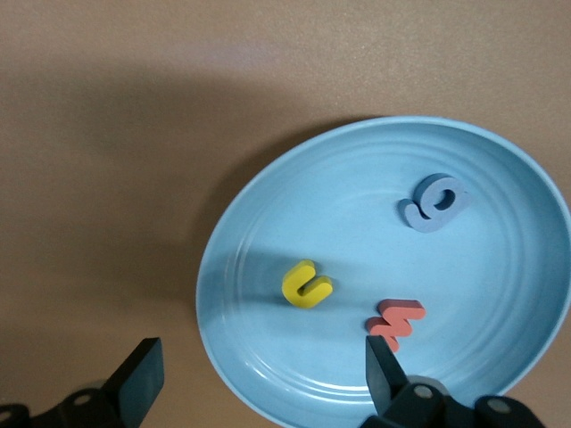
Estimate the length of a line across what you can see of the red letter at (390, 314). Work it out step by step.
Actual size ≈ 2.6 cm
Edge pixels: (377, 305), (412, 331)
Size in the image = √((412 - 377)² + (331 - 305)²) = 44 px
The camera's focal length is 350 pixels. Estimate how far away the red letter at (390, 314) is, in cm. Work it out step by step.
Distance from the camera = focal length × actual size / size in the image = 350 × 2.6 / 44 = 20.7 cm
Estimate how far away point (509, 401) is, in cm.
9.5
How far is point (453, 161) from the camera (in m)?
0.17
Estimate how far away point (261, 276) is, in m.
0.19
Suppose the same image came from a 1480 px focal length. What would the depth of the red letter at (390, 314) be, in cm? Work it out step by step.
Distance from the camera = focal length × actual size / size in the image = 1480 × 2.6 / 44 = 87.5 cm
